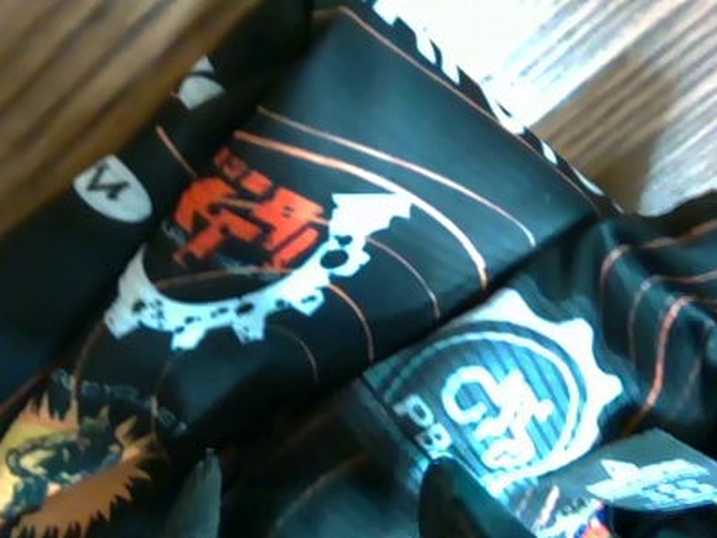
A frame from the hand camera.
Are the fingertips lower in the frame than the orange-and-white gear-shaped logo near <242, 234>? yes
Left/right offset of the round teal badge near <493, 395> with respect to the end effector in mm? right 29 mm
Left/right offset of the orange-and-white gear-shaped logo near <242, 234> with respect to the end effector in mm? left 10 mm
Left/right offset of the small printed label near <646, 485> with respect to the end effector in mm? right 63 mm
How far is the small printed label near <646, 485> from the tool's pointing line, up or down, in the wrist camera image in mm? down 14 mm
